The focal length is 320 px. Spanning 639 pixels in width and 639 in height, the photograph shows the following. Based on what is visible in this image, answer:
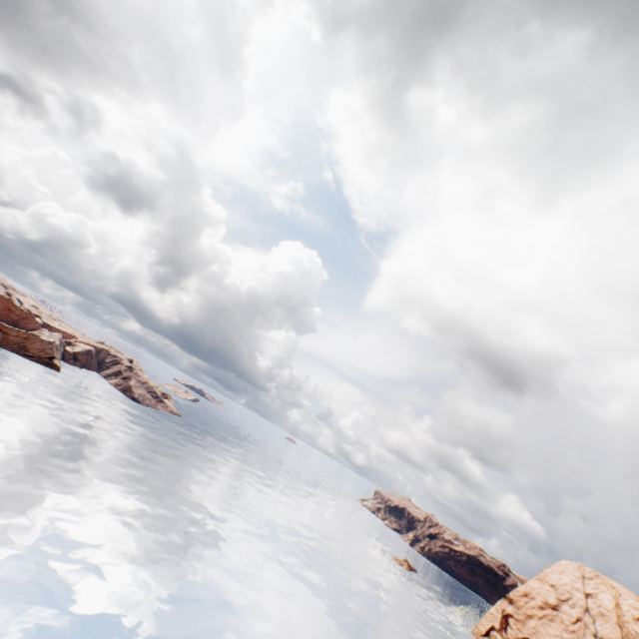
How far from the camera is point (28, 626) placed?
2509 centimetres

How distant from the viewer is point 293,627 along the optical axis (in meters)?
43.0

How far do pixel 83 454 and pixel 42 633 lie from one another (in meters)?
38.2

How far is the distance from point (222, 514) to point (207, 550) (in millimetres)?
16523

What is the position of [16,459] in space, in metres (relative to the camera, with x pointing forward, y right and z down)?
(44.94, -42.62, 19.73)

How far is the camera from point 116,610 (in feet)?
101

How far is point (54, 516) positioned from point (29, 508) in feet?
9.13

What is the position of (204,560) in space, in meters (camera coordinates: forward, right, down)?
(46.56, -16.81, 35.14)

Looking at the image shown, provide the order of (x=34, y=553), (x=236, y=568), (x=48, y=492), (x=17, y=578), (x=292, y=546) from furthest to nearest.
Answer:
(x=292, y=546) → (x=236, y=568) → (x=48, y=492) → (x=34, y=553) → (x=17, y=578)

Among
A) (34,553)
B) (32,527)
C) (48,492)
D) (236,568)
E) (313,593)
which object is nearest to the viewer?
(34,553)

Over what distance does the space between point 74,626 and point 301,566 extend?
4515 centimetres

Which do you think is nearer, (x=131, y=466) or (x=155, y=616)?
(x=155, y=616)

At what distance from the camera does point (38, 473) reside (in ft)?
147

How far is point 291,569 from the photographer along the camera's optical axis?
2318 inches

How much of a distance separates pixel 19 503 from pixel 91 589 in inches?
577

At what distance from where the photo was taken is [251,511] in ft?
250

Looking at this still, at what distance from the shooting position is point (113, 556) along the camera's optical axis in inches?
1468

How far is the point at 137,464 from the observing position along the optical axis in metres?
66.1

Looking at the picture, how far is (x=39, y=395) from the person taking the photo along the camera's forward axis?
7294 cm

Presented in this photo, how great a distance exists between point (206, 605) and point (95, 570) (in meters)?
13.3

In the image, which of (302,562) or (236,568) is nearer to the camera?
(236,568)

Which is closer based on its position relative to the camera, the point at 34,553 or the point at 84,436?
the point at 34,553

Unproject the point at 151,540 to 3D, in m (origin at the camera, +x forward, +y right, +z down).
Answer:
(44.19, -23.27, 30.59)
